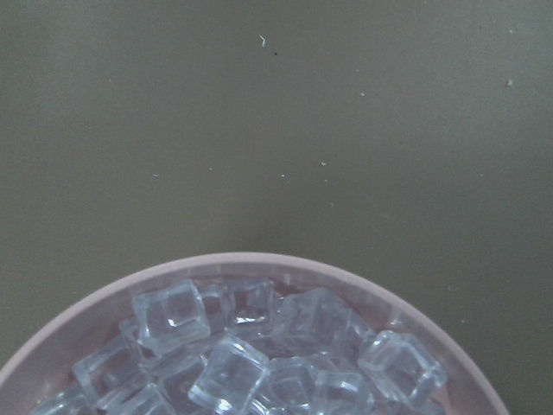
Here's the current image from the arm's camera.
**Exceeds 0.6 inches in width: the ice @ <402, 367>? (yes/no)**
yes

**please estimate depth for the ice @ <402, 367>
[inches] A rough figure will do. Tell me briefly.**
I'd estimate 6 inches.

